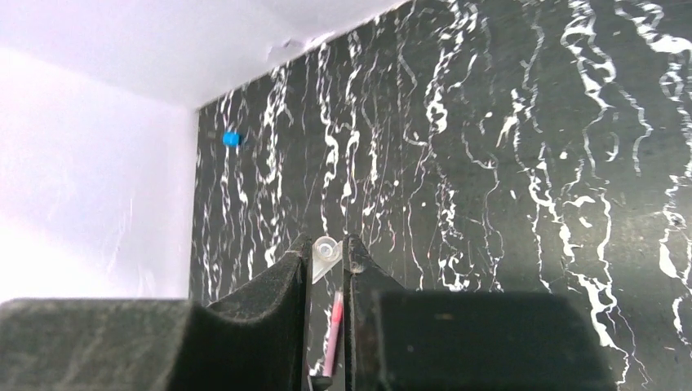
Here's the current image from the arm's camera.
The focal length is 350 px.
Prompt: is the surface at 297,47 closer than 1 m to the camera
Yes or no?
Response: yes

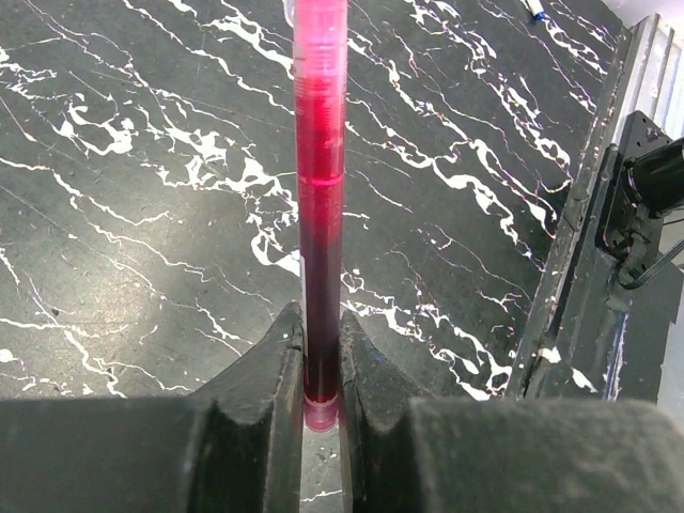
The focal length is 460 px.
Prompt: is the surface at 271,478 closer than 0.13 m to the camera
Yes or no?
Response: yes

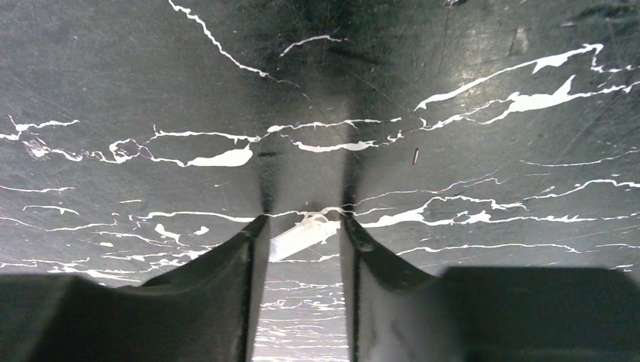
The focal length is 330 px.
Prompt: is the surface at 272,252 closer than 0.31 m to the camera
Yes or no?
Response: yes

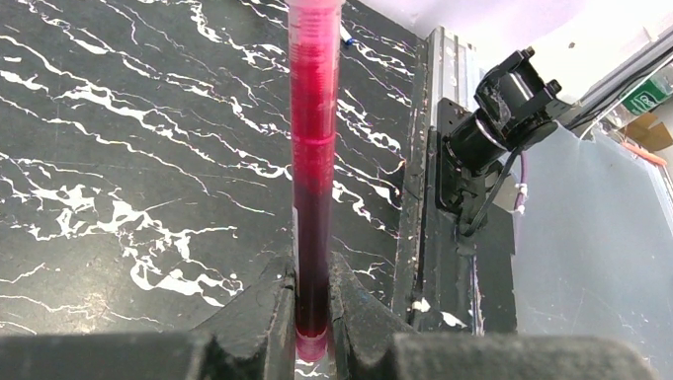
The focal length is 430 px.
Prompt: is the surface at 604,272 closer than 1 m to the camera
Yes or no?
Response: yes

